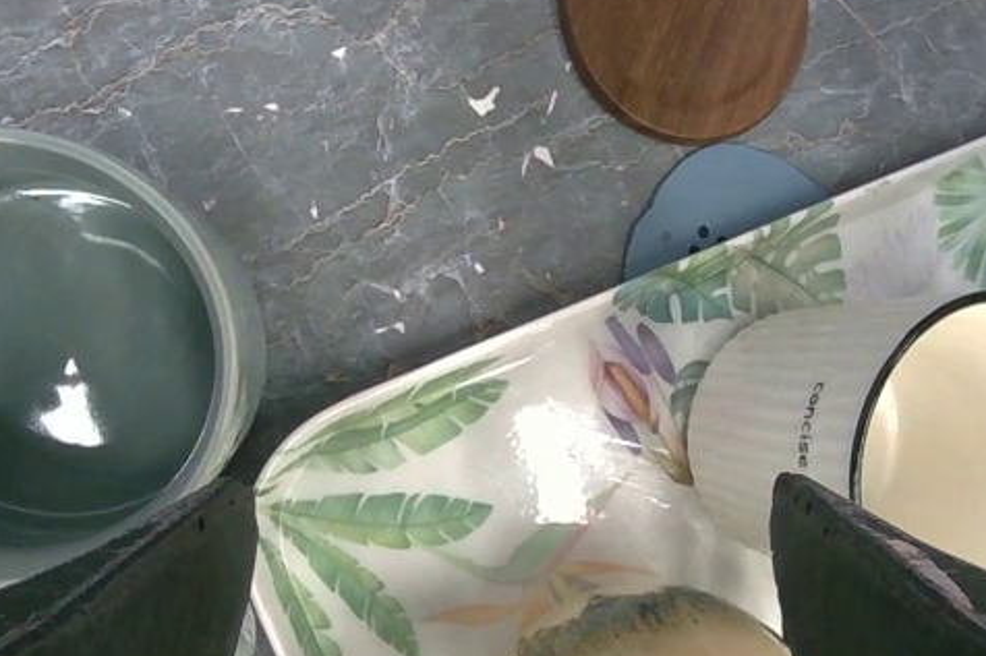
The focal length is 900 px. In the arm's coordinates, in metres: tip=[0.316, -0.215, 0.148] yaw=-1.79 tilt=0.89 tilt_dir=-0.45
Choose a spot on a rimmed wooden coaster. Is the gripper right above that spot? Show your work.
Rimmed wooden coaster: pixel (684, 5)
Where the gripper would land: (392, 437)
Error right in the picture ≈ 0.096 m
Error up in the picture ≈ 0.140 m
Picture right, in the arm's axes = (cos(yaw), sin(yaw)) = (cos(-1.79), sin(-1.79)) = (-0.217, -0.976)
Picture up, in the arm's axes = (-sin(yaw), cos(yaw)) = (0.976, -0.217)
Move = error right · picture right + error up · picture up = 0.096 · (-0.217, -0.976) + 0.140 · (0.976, -0.217) = (0.116, -0.124) m
New position = tip + move = (0.316, -0.215) + (0.116, -0.124) = (0.432, -0.339) m
Distance to move = √(0.116² + (-0.124)²) = 0.170 m
Lined up (within 0.02 m)? 0.170 ≥ 0.02, so no
